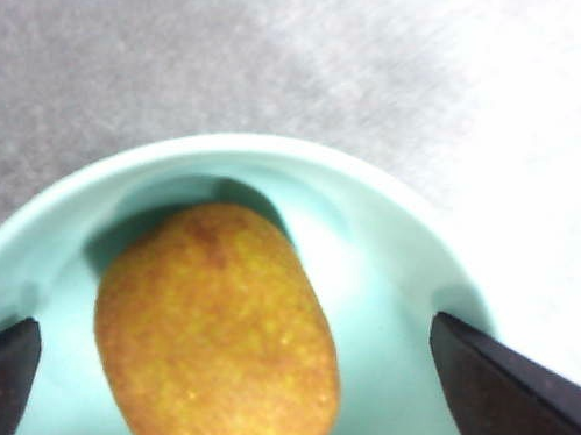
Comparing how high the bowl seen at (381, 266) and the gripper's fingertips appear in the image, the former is higher.
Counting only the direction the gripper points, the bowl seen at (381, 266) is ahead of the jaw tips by 1.4 inches.
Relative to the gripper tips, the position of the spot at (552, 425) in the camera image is lower.
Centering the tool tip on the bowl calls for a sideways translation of 1.6 inches right.
